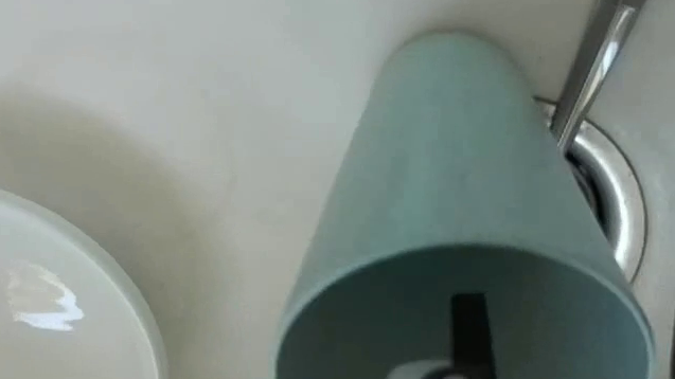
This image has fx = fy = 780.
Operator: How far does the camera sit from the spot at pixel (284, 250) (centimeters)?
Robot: Depth: 31.8 cm.
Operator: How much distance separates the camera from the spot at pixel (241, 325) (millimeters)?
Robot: Approximately 332 mm.
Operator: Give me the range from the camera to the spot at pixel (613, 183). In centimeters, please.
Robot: It's about 29.1 cm away.
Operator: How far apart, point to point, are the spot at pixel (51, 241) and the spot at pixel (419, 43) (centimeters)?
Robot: About 15.2 cm apart.
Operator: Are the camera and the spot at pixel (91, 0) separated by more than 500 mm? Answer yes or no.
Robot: No.
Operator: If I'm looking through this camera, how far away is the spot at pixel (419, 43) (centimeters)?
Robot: I'd estimate 26.8 cm.
